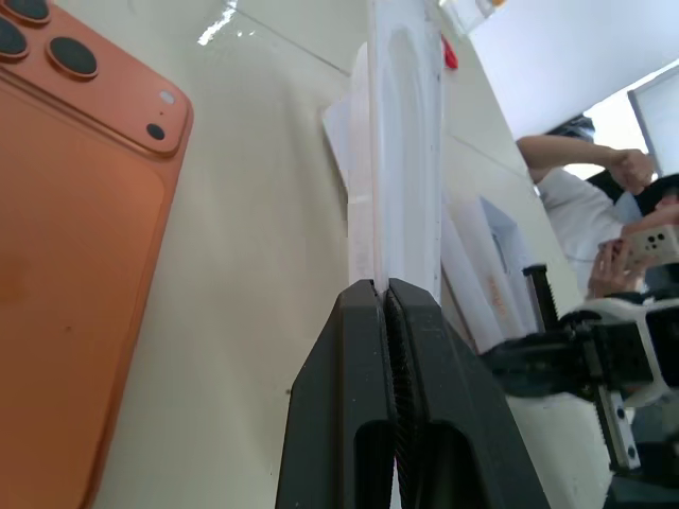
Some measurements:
[INFO] camera-nearest of the point at (286, 295) and the point at (285, 71): the point at (286, 295)
[INFO] the point at (179, 295) vs the point at (383, 277) farther: the point at (179, 295)
[INFO] depth at the point at (83, 467): 10 centimeters
[INFO] Distance (the point at (617, 445), the point at (637, 309)): 8 centimeters
[INFO] distance camera to the point at (637, 309): 24 centimeters
